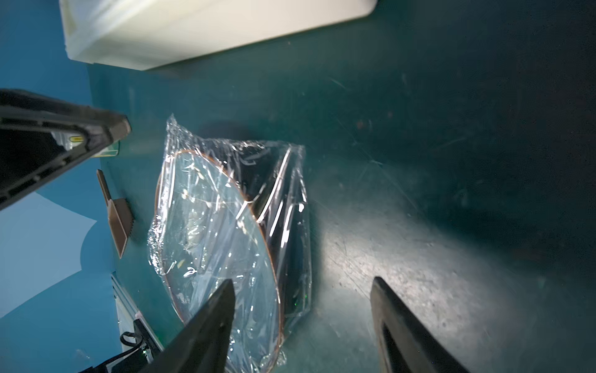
Taken left-right from the claw, the plastic wrap near column 230, row 224 is located 5.5 centimeters to the left.
The estimated depth of the plastic wrap near column 230, row 224 from the camera is 16.9 centimeters.
